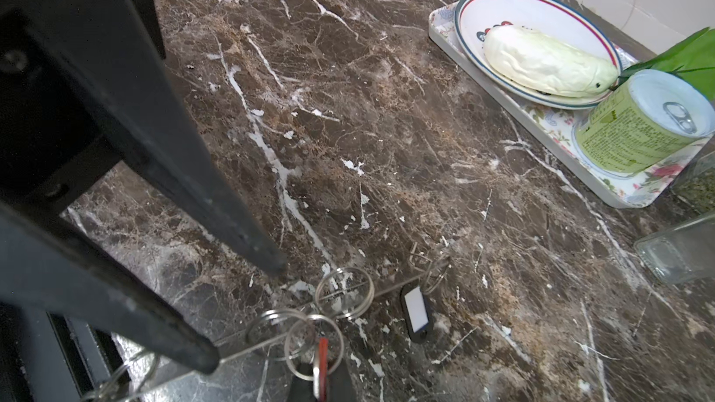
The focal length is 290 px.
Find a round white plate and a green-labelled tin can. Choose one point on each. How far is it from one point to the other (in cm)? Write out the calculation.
Round white plate: at (492, 7), depth ~ 38.2 cm
Green-labelled tin can: at (655, 114), depth ~ 25.5 cm
Offset in the image plane ~ 18.3 cm
Depth offset = 38.2 - 25.5 = 12.7 cm
Total distance = sqrt(offset in the image plane**2 + depth offset**2) = sqrt(18.3**2 + 12.7**2) = 22.3 cm
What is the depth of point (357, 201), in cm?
25.8
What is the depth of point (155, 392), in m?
0.185
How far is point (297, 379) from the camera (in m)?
0.079
